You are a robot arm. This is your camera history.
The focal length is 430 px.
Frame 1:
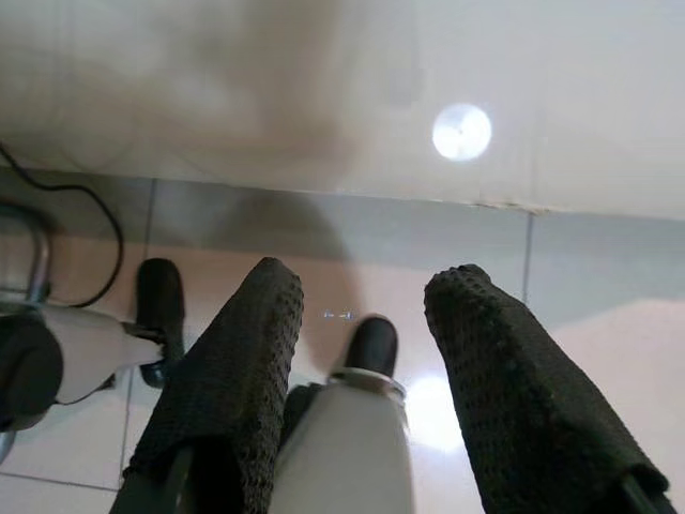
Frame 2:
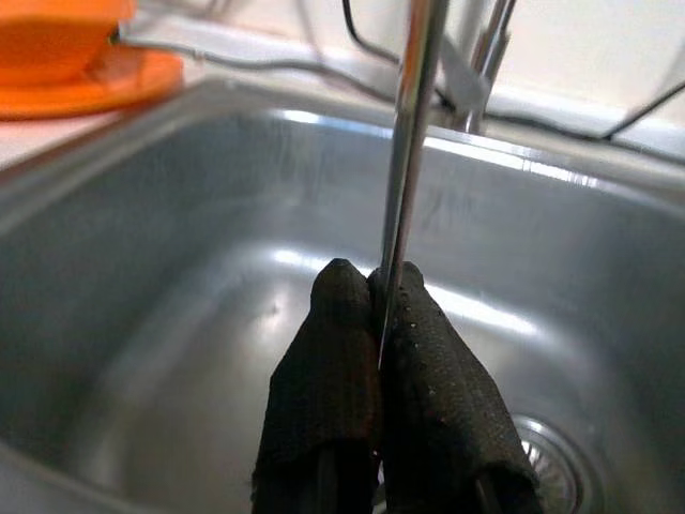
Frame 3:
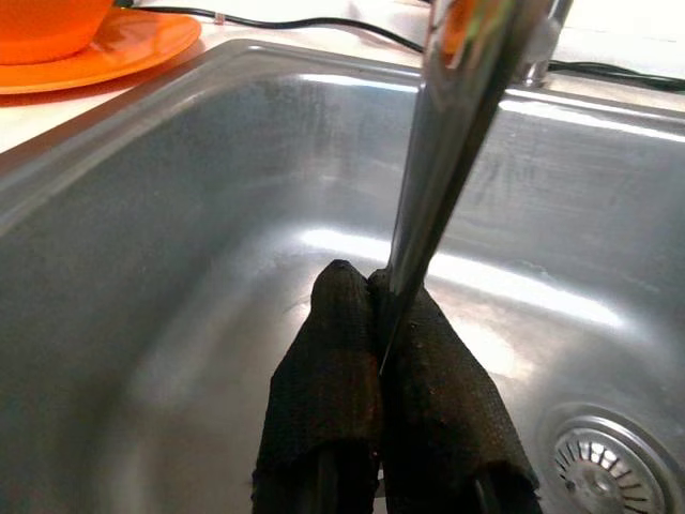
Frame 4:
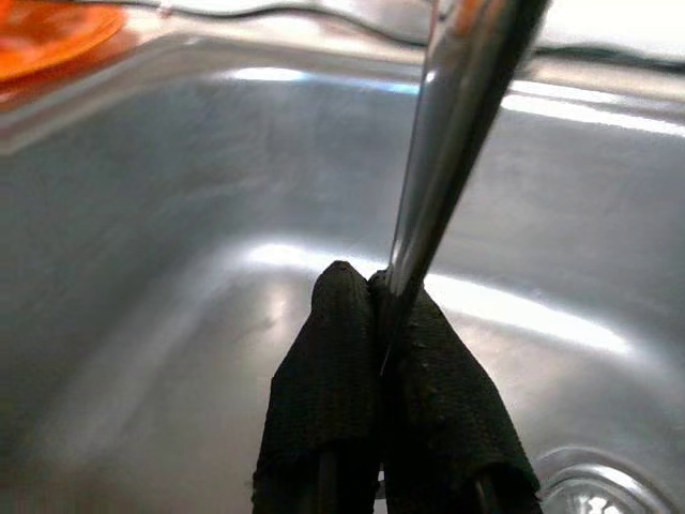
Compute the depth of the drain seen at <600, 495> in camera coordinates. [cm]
28.9
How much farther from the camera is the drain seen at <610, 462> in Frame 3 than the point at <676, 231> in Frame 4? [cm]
4.6
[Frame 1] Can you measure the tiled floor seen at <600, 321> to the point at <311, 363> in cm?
43.1
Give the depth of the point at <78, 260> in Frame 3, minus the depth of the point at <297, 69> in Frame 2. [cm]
-26.2
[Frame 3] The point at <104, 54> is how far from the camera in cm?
31.8
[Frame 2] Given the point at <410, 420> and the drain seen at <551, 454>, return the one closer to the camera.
point at <410, 420>
